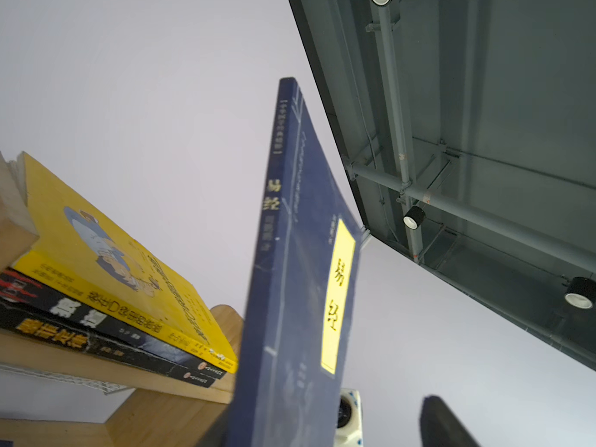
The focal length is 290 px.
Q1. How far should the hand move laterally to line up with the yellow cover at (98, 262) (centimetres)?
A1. 16.0 left

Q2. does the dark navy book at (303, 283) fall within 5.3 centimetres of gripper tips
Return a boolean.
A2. True

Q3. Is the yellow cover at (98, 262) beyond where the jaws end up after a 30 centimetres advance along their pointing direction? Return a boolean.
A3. False

